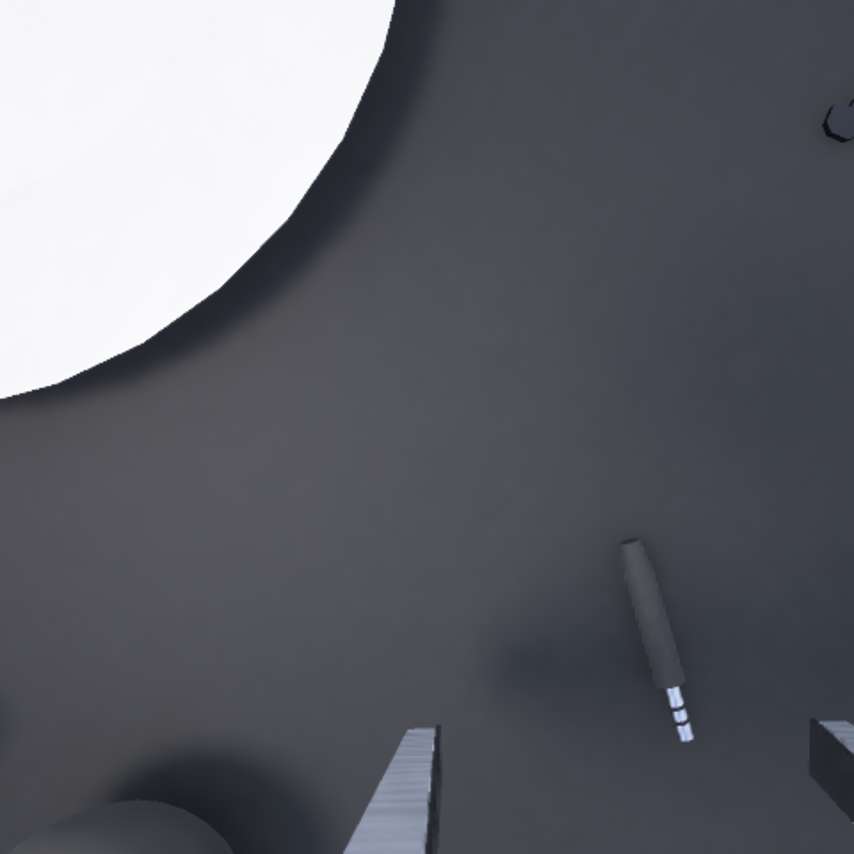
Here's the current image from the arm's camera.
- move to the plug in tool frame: 14 mm to the right; 11 mm up; 30 mm forward
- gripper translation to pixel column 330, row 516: 60 mm to the left; 35 mm up; 38 mm forward
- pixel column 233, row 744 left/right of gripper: left
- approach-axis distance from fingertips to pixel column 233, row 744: 38 mm
